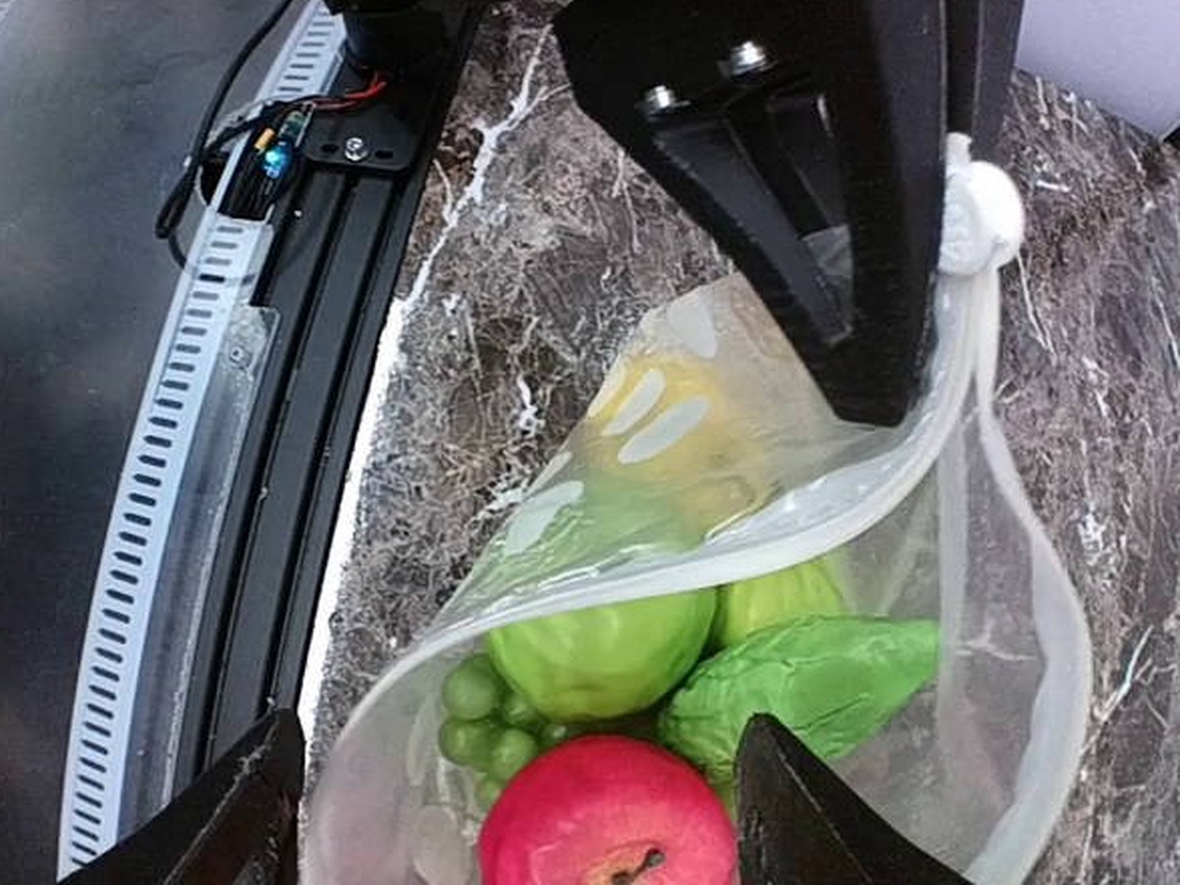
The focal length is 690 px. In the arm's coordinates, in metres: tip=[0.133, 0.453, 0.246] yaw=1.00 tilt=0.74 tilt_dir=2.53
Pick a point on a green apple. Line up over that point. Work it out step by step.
Green apple: pixel (599, 663)
Where the gripper would land: (509, 651)
Offset right in the picture ≈ 0.024 m
Offset up in the picture ≈ 0.006 m
Picture right, in the arm's axes = (cos(yaw), sin(yaw)) = (cos(1.00), sin(1.00)) = (0.540, 0.841)
Picture up, in the arm's axes = (-sin(yaw), cos(yaw)) = (-0.841, 0.540)
Move = offset right * picture right + offset up * picture up = 0.024 * (0.540, 0.841) + 0.006 * (-0.841, 0.540) = (0.008, 0.023) m
Target = tip + move = (0.133, 0.453) + (0.008, 0.023) = (0.141, 0.476) m
Length of the move = sqrt(0.008^2 + 0.023^2) = 0.024 m
Lined up to begin with (within 0.02 m)? 0.024 >= 0.02, so no
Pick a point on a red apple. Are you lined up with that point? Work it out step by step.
Red apple: pixel (607, 809)
Where the gripper would land: (509, 651)
Offset right in the picture ≈ 0.023 m
Offset up in the picture ≈ -0.032 m
Picture right, in the arm's axes = (cos(yaw), sin(yaw)) = (cos(1.00), sin(1.00)) = (0.540, 0.841)
Picture up, in the arm's axes = (-sin(yaw), cos(yaw)) = (-0.841, 0.540)
Move = offset right * picture right + offset up * picture up = 0.023 * (0.540, 0.841) + (-0.032) * (-0.841, 0.540) = (0.039, 0.002) m
Target = tip + move = (0.133, 0.453) + (0.039, 0.002) = (0.172, 0.455) m
Length of the move = sqrt(0.039^2 + 0.002^2) = 0.039 m
Lined up (within 0.02 m)? 0.039 >= 0.02, so no
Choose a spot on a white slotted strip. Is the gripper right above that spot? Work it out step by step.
White slotted strip: pixel (227, 243)
Where the gripper would land: (509, 651)
Offset right in the picture ≈ -0.165 m
Offset up in the picture ≈ 0.222 m
Picture right, in the arm's axes = (cos(yaw), sin(yaw)) = (cos(1.00), sin(1.00)) = (0.540, 0.841)
Picture up, in the arm's axes = (-sin(yaw), cos(yaw)) = (-0.841, 0.540)
Move = offset right * picture right + offset up * picture up = -0.165 * (0.540, 0.841) + 0.222 * (-0.841, 0.540) = (-0.276, -0.019) m
Target = tip + move = (0.133, 0.453) + (-0.276, -0.019) = (-0.143, 0.434) m
Length of the move = sqrt((-0.276)^2 + (-0.019)^2) = 0.277 m
Lined up (within 0.02 m)? 0.277 >= 0.02, so no
